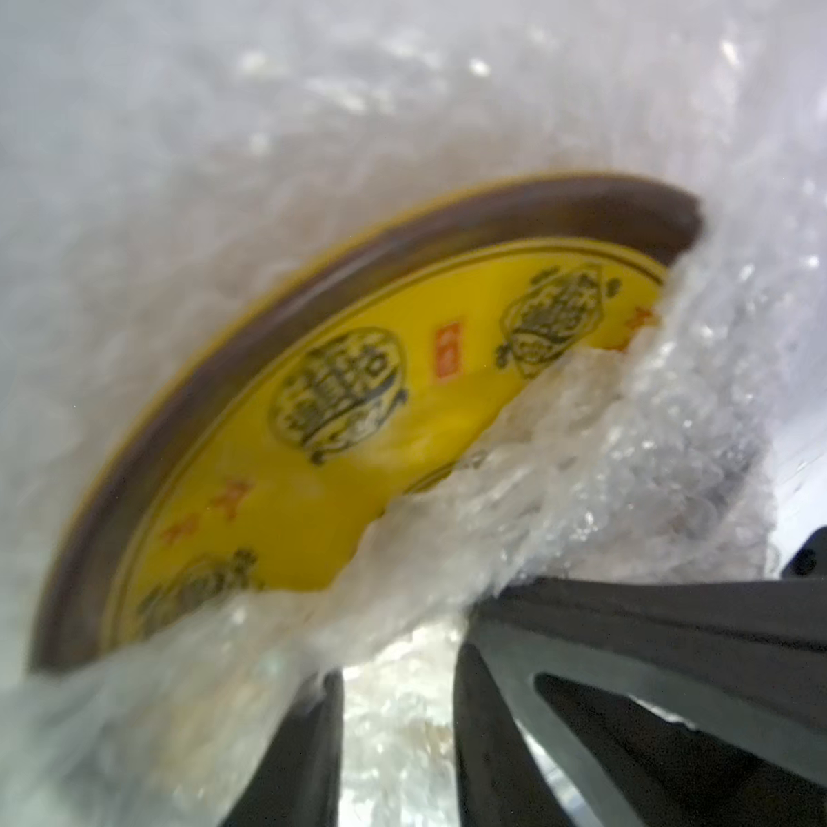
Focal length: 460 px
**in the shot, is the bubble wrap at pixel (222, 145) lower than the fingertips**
No.

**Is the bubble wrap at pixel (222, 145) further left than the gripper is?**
Yes.

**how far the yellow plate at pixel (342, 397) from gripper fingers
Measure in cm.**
5.9 cm.

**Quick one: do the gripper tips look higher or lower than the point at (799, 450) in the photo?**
Lower.

